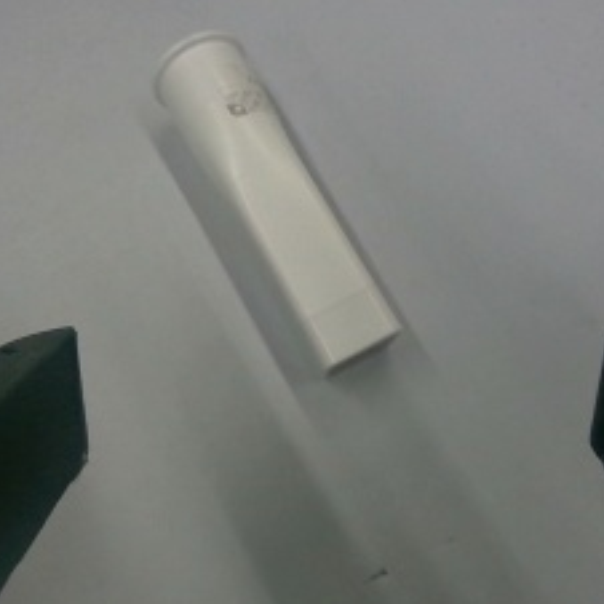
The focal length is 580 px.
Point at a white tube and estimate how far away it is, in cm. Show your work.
Pixel: (212, 94)
Edge pixels: (242, 217), (311, 176)
Apparent span = √((311 - 242)² + (217 - 176)²) = 80 px
Real span ≈ 2.0 cm
Depth = focal length · real span / apparent span = 580 · 2.0 / 80 = 14.5 cm
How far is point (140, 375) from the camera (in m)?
0.147
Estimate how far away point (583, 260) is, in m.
0.149
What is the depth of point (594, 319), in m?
0.144
